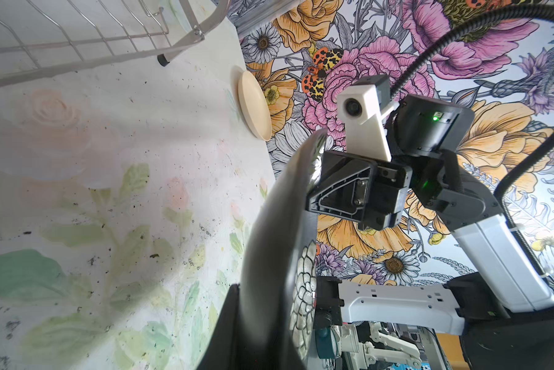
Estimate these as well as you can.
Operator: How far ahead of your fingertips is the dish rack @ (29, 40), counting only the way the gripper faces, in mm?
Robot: 154mm
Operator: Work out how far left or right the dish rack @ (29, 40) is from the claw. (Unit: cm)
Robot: 19.2cm to the left
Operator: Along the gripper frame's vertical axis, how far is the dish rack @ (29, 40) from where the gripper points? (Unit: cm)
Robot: 10.7cm up
